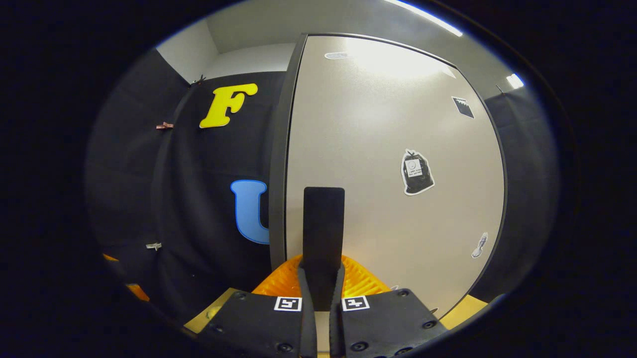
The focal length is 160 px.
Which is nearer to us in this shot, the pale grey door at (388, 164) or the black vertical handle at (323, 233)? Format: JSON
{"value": "black vertical handle"}

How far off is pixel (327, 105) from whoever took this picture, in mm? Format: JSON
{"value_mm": 162}

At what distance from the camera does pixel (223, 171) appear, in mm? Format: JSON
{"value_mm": 594}

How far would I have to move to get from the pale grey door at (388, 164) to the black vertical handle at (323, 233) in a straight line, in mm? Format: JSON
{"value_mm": 104}

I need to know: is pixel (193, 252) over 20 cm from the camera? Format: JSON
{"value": true}

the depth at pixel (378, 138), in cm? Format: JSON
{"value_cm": 15.7}

